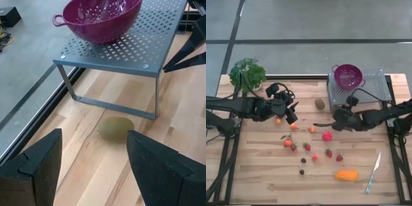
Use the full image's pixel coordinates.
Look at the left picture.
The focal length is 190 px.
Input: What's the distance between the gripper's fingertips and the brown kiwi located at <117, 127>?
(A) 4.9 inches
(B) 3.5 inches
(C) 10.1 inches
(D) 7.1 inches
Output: C
